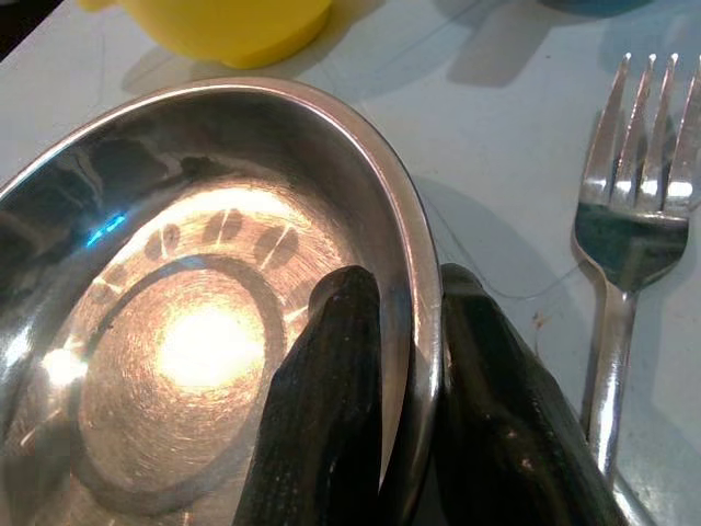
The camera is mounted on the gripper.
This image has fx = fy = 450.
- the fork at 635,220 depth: 10.9 centimetres
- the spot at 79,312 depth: 15.9 centimetres
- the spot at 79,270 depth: 16.2 centimetres
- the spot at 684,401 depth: 8.9 centimetres
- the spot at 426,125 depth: 15.8 centimetres
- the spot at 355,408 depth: 6.0 centimetres
